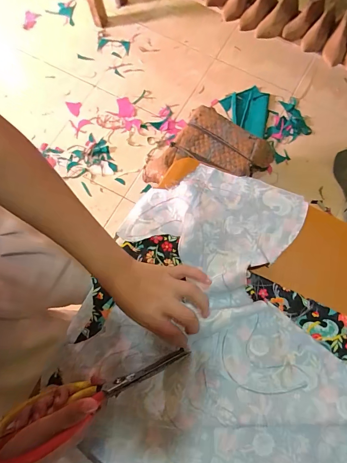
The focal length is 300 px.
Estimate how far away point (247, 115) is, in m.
1.307
